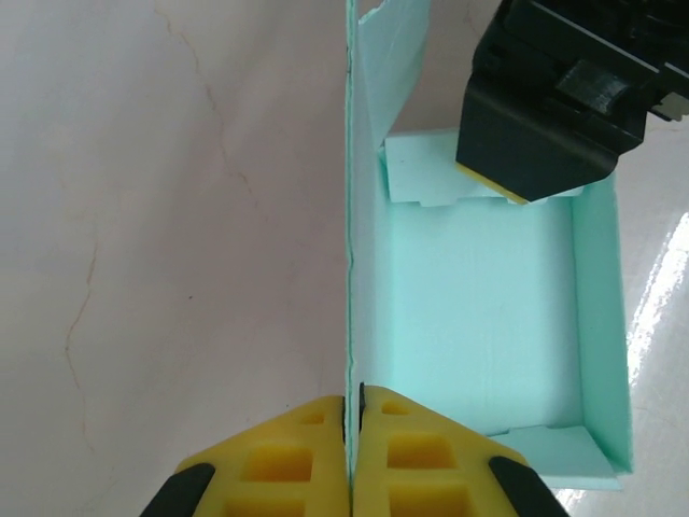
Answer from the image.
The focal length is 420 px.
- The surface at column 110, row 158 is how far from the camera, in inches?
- Maybe 10.9 inches.
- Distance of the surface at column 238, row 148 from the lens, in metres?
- Maybe 0.263 metres.
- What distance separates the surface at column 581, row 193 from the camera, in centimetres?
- It's roughly 21.5 centimetres from the lens.
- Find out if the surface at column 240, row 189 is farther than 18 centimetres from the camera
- yes
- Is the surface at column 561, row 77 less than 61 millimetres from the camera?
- no
